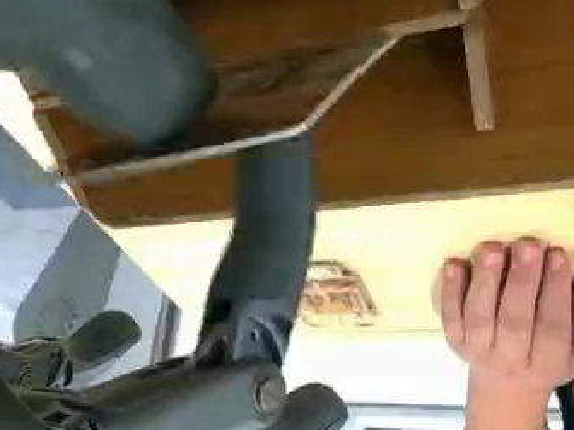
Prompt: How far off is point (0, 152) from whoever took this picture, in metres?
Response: 1.755 metres

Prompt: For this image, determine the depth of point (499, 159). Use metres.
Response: 0.148 metres

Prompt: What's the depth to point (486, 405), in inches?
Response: 21.4 inches

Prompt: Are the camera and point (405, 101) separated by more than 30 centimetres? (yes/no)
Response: no

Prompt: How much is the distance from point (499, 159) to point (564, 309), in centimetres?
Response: 33.8 centimetres

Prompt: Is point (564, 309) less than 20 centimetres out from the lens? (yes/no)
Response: no

